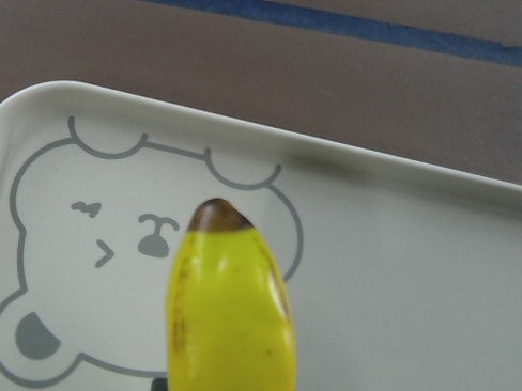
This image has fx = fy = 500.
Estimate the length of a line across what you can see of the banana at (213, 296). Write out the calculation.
Real size ≈ 3.4 cm
Opposite edges: (167, 296), (287, 296)
Apparent size = 287 − 167 = 120 px
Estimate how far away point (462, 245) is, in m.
0.199
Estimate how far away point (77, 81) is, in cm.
18.8
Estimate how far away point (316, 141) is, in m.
0.195
